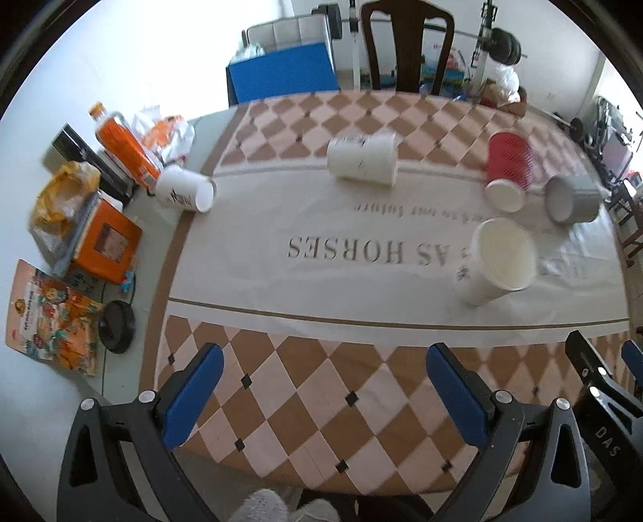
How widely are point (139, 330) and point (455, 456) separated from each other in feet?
1.538

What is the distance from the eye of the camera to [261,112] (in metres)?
0.450

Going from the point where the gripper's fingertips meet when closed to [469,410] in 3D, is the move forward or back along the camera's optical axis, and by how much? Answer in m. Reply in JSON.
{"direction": "back", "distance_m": 0.063}

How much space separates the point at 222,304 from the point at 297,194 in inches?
7.29

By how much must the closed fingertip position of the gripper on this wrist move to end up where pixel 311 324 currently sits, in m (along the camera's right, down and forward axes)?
(-0.013, 0.024, 0.145)

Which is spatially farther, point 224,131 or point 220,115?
point 220,115

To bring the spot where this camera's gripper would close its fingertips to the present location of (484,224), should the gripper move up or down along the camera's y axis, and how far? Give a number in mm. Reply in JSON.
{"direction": "up", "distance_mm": 81}

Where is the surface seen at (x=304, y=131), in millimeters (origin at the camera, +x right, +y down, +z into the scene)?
(-33, -258, 399)

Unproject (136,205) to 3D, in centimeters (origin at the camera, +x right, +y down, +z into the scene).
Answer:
(-40.8, -14.7, 41.2)

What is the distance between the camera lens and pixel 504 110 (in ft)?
4.043

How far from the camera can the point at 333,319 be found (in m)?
0.274

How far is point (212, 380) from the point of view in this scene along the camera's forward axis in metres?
0.098

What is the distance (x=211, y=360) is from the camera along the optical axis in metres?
0.100

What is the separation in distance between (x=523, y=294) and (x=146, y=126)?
828 millimetres

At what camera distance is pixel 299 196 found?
1.125 ft

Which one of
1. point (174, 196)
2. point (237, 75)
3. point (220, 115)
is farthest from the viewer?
point (237, 75)

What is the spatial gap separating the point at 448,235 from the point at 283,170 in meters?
0.266

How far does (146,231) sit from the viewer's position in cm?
37.4

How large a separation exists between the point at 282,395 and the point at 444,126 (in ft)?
1.684

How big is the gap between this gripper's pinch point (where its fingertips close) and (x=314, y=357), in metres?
0.143

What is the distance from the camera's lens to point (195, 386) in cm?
8.2

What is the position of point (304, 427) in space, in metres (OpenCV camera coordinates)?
(-0.021, 0.170, 0.233)

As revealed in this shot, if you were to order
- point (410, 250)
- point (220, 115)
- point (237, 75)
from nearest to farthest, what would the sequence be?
point (410, 250) < point (220, 115) < point (237, 75)

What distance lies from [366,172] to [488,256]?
0.183 meters

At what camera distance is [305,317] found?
0.279 meters

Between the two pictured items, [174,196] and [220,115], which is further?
[220,115]

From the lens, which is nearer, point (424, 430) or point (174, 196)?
point (424, 430)
